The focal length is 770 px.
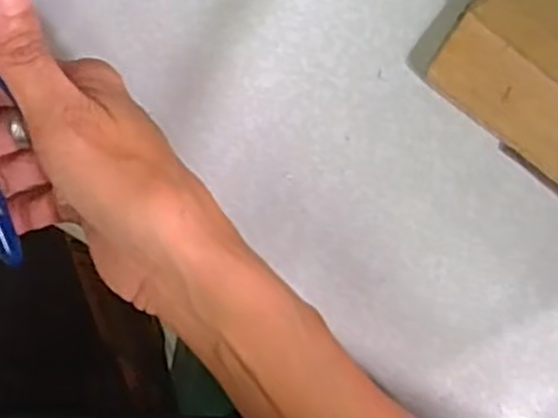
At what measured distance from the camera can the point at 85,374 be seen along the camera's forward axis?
0.515 m

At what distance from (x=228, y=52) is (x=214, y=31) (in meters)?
0.012

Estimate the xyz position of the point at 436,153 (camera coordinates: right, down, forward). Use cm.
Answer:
(7.2, -2.6, 36.0)

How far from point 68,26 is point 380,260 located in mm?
173

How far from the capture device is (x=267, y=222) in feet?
1.136

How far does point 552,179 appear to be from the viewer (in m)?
0.363

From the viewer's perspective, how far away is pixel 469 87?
13.81 inches

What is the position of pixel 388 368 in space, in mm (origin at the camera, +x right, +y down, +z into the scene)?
(49, 72, 354)

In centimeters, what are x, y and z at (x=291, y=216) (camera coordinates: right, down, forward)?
(0.5, 0.3, 34.9)

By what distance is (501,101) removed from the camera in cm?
35.2

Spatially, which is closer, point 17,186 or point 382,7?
point 17,186

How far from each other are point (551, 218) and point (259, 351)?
167mm

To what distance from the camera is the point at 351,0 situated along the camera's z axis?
1.154ft

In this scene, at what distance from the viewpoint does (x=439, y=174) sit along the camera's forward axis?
0.360 metres

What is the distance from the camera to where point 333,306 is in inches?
13.74

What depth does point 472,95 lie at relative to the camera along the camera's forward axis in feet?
1.153

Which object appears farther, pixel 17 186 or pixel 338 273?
pixel 338 273

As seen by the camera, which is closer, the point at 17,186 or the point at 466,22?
the point at 17,186

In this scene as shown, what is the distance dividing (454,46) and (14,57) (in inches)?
7.60

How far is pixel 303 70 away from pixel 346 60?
21 millimetres

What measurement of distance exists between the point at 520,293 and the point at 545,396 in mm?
49
